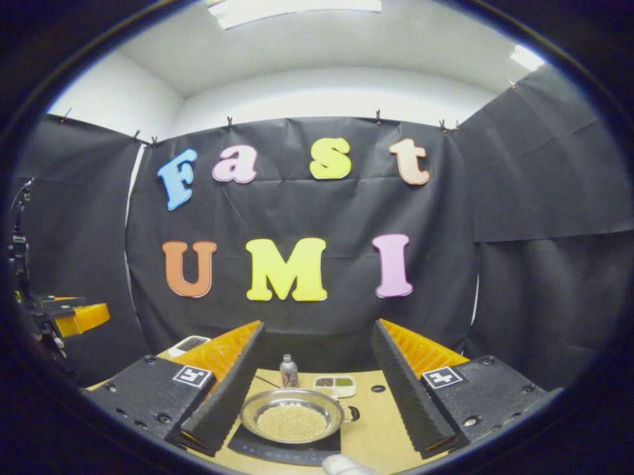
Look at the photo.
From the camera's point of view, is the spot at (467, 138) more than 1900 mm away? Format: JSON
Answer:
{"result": false}
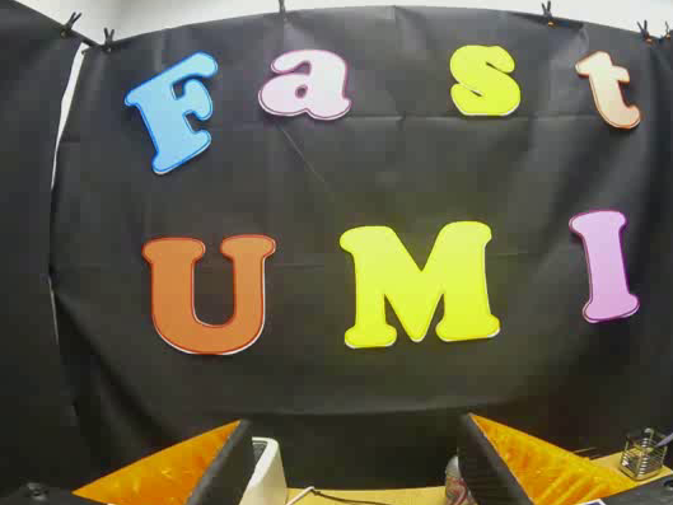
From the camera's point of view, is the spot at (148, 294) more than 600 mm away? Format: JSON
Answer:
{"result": true}
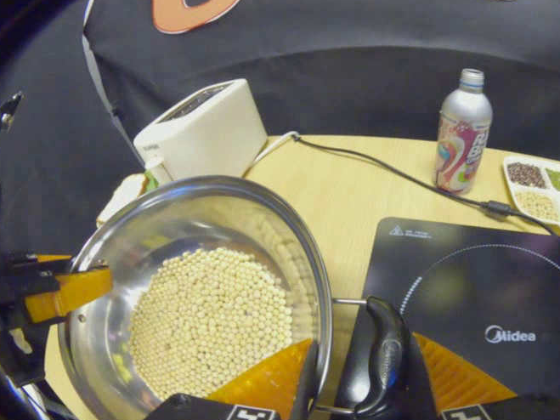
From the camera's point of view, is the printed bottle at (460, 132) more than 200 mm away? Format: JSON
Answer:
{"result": true}
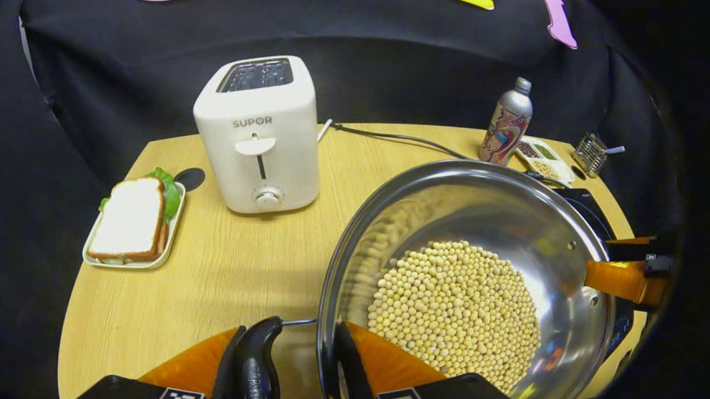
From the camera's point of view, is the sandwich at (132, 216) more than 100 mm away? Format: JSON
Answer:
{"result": true}
